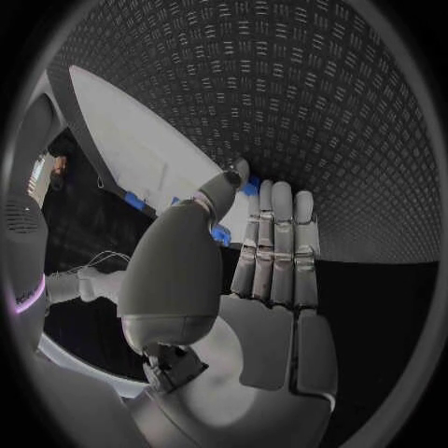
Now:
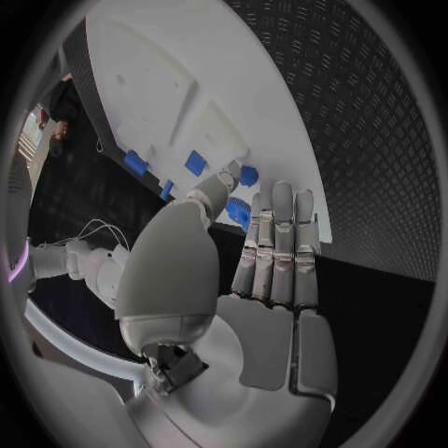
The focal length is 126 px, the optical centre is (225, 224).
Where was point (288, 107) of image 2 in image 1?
[219, 169]
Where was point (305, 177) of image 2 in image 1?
[247, 205]
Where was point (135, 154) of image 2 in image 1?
[134, 195]
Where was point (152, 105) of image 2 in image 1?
[142, 169]
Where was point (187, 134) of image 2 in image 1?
[168, 186]
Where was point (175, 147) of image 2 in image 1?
[162, 191]
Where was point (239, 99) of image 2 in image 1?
[191, 169]
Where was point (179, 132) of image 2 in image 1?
[163, 184]
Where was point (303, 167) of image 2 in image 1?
[243, 199]
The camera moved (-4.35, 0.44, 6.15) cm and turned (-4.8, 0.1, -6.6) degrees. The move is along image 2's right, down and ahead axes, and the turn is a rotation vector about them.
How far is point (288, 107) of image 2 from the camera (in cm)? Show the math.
Match in image 1: (219, 169)
Lens distortion: too large to triangulate
Depth by eye ≈ 6.4 cm
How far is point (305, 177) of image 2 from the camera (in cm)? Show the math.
Match in image 1: (247, 205)
Lens distortion: too large to triangulate
Depth by eye ≈ 10.2 cm
